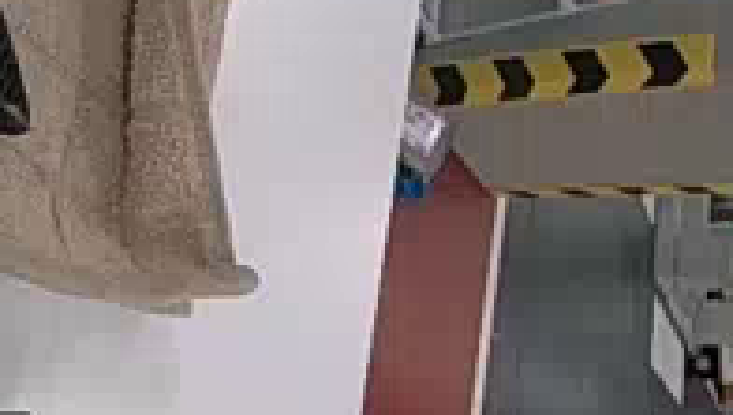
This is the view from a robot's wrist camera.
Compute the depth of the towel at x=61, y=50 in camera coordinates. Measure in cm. 22.8 centimeters, roughly.
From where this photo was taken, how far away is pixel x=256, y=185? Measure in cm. Looks like 32.7 centimeters.
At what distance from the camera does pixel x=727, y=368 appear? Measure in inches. About 322.8 inches.
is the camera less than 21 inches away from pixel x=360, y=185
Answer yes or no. yes
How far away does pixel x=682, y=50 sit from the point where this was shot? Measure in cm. Roughly 203.9 centimeters from the viewpoint.
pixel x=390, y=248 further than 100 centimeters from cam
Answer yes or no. yes
